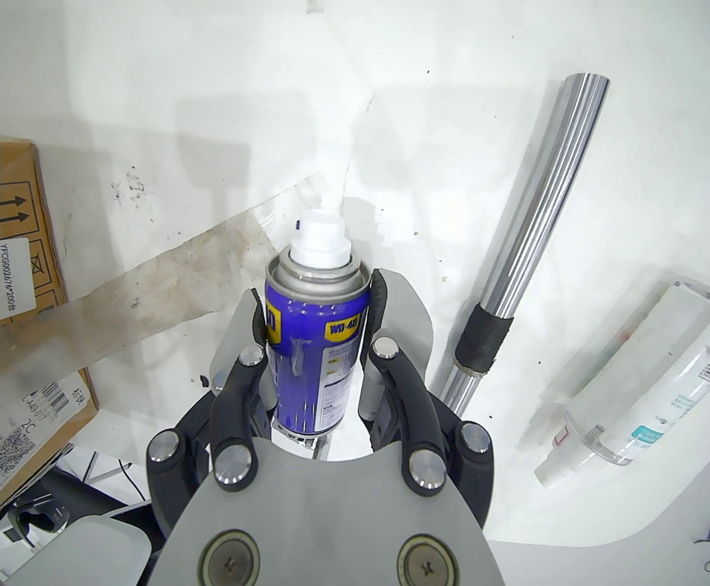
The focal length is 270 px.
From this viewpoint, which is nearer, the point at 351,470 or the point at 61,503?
the point at 351,470

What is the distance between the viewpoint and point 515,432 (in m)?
0.171

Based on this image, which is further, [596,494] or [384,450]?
[596,494]

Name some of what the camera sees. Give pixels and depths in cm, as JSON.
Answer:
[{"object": "blue spray can", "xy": [313, 355], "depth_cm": 9.3}]

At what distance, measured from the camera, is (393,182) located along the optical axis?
12.7 centimetres

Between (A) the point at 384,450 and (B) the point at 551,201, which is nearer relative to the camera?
(A) the point at 384,450

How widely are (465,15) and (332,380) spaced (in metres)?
0.154

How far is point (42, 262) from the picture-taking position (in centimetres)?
17.2

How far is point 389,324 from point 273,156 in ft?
0.336

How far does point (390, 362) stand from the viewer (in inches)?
3.01

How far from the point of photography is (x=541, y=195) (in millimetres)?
106

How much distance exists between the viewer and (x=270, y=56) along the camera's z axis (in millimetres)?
116

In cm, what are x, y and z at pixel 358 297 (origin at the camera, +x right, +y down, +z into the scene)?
(0.6, 0.4, 9.1)

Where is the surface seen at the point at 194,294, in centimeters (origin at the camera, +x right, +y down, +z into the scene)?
(-9.3, 0.6, 17.3)

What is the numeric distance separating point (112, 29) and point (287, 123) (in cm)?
10.2

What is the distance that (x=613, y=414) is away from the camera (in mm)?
120

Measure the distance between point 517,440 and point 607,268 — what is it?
4.93 inches

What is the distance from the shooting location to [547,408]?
0.523 ft
